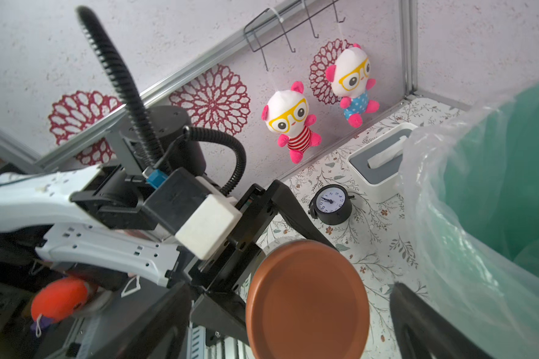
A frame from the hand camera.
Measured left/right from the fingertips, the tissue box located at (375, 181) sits 18 centimeters to the right.
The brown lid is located 5 centimeters from the end effector's fingertips.
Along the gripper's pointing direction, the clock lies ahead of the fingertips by 35 centimeters.
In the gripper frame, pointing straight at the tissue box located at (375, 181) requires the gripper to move down.
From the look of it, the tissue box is 45 centimeters from the camera.
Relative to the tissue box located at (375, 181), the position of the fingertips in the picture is lower.
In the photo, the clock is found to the right of the gripper.
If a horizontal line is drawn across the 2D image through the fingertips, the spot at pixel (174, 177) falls above it.
